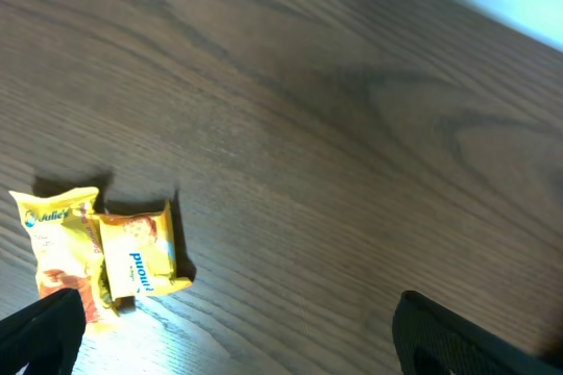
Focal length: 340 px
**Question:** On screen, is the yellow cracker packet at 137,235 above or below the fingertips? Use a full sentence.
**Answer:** In the photo, the yellow cracker packet at 137,235 is above the fingertips.

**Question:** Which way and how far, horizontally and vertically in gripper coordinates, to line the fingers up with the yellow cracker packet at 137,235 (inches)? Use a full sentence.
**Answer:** In the gripper's own frame, pointing the fingers straight at the yellow cracker packet at 137,235 calls for a shift of 3 in left and 3 in down.

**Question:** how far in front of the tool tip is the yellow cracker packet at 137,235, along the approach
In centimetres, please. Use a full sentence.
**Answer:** Along the tool axis, the yellow cracker packet at 137,235 sits beyond the tool tip by 14 cm.

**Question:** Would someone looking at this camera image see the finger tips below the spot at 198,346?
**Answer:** No.

